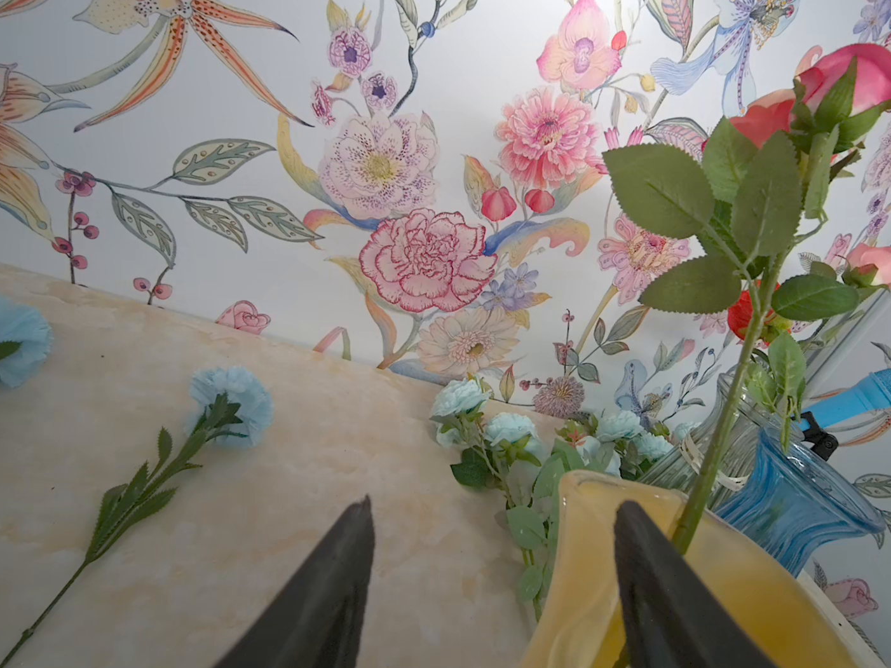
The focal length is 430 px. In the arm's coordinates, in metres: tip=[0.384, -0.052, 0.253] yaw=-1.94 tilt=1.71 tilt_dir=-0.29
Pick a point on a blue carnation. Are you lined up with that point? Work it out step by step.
Blue carnation: pixel (232, 381)
Where the gripper would land, going straight down: below the picture
Gap right in the picture ≈ -0.141 m
Gap up in the picture ≈ 0.232 m
Picture right, in the arm's axes = (cos(yaw), sin(yaw)) = (cos(-1.94), sin(-1.94)) = (-0.361, -0.933)
Picture up, in the arm's axes = (-sin(yaw), cos(yaw)) = (0.933, -0.361)
Move = gap right × picture right + gap up × picture up = -0.141 × (-0.361, -0.933) + 0.232 × (0.933, -0.361) = (0.267, 0.048) m
Target = tip + move = (0.384, -0.052) + (0.267, 0.048) = (0.651, -0.004) m
Distance to move = √(0.267² + 0.048²) = 0.271 m
Lined up (within 0.02 m)? 0.271 ≥ 0.02, so no
